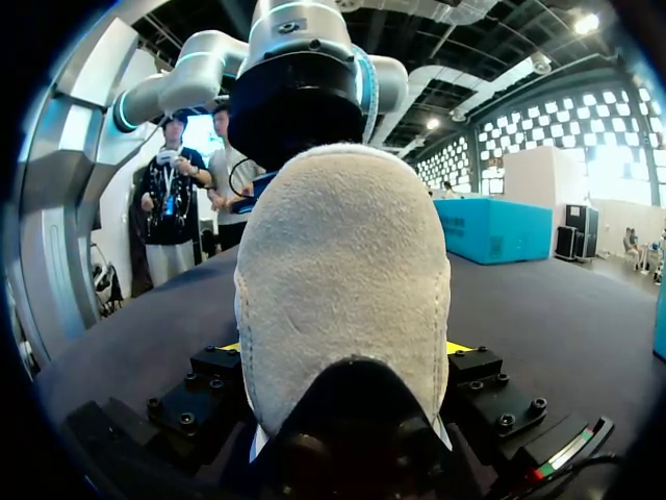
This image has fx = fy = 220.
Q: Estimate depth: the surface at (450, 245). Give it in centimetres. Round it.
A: ~54 cm
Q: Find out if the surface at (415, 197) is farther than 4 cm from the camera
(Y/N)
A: Y
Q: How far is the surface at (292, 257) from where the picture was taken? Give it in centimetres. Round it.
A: ~6 cm
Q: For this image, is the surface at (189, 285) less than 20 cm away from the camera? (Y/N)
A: N
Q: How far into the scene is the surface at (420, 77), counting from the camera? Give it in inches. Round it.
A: ~141 in
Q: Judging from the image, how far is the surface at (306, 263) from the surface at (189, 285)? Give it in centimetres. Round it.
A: ~35 cm
